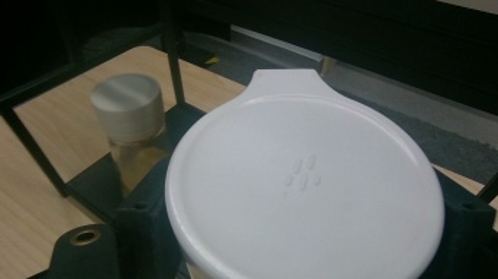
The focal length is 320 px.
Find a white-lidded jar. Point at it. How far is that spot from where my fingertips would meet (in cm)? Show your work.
Where the fingertips would meet: pixel (285, 170), depth ≈ 11.2 cm
White-lidded jar: pixel (304, 188), depth ≈ 7.0 cm
Ahead = object depth − fingertip depth = 7.0 − 11.2 = -4.2 cm
Right of the fingertips ≈ 0.1 cm
Down from the fingertips ≈ 0.2 cm
Total distance = √(ahead² + right² + down²) = √((-4.2)² + 0.1² + 0.2²) = 4.2 cm
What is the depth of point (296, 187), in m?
0.070
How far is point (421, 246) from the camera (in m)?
0.061
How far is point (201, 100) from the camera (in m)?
0.541
